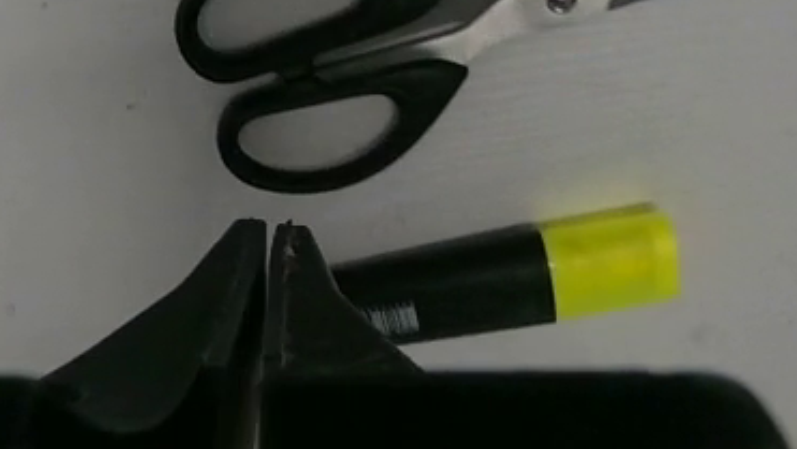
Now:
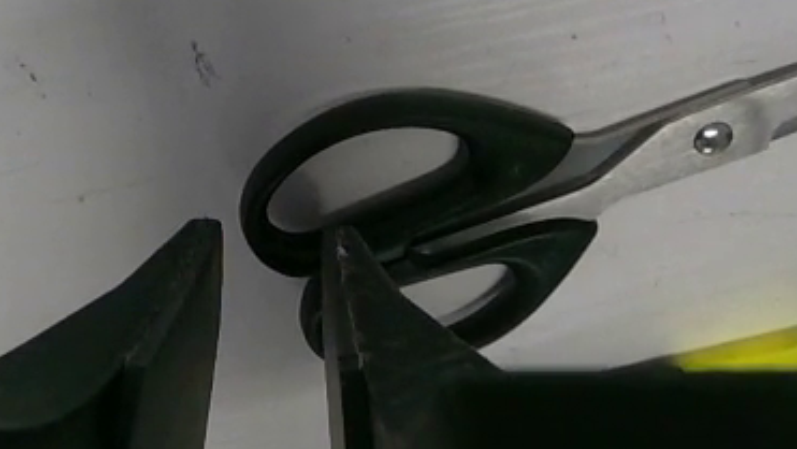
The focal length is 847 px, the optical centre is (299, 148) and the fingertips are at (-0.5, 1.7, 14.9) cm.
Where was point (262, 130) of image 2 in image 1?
out of view
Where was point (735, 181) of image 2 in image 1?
[582, 44]
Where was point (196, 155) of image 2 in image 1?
out of view
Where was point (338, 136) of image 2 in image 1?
out of view
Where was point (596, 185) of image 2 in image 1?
[466, 31]
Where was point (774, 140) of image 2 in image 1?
[611, 9]
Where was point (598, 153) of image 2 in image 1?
[468, 2]
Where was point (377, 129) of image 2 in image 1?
out of view
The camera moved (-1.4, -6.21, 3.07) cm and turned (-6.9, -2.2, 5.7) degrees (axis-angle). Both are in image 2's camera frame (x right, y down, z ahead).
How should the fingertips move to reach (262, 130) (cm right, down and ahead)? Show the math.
Same point in image 1: out of view, so can't triangulate
Estimated depth ≈ 15.7 cm
Right of the camera = (x - centre x) * depth / focal length = (262 - 299) * 15.7 / 847 = -0.7 cm
Down from the camera = (y - centre y) * depth / focal length = (130 - 148) * 15.7 / 847 = -0.3 cm
Offset = (right, down, depth) - fingertips = (-0.7, -0.3, 15.7) - (-0.5, 1.7, 14.9) = (-0.2, -2.0, 0.8) cm
Would closing now pinch that exact spot? no
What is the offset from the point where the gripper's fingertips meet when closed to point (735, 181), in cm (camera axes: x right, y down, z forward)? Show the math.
Same point in image 1: (582, 44)
Lens distortion: small
Without the rotation = (582, 44) rotated by (6.9, 2.2, -5.7) degrees = (609, -94)
Parallax in y = -94 - 181 = -275 px
Pixels from centre = -94 - 148 = -242 px
Depth = (focal length * move down - pixels from centre * move ahead) / parallax = (847 * (-6.21) - (-242) * 3.07) / (-275) = (-5259.87 - (-742.94)) / (-275) = -4516.93 / (-275) = 16.4 cm
Right of the camera = (x - centre x) * depth / focal length = (735 - 299) * 16.4 / 847 = 8.4 cm
Down from the camera = (y - centre y) * depth / focal length = (181 - 148) * 16.4 / 847 = 0.6 cm
Offset = (right, down, depth) - fingertips = (8.4, 0.6, 16.4) - (-0.5, 1.7, 14.9) = (8.9, -1.1, 1.5) cm
Would closing now pinch that exact spot? no
